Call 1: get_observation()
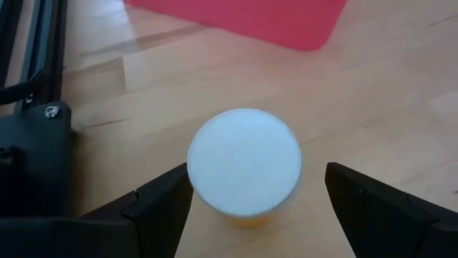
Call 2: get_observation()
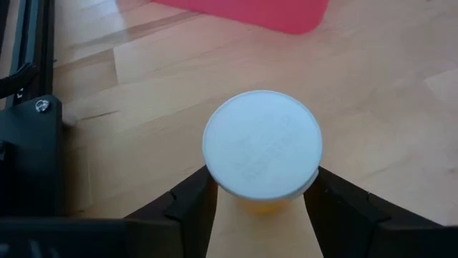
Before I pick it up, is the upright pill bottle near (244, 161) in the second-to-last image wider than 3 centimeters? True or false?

True.

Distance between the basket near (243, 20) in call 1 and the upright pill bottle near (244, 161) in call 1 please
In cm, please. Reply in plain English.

roughly 17.0 centimeters

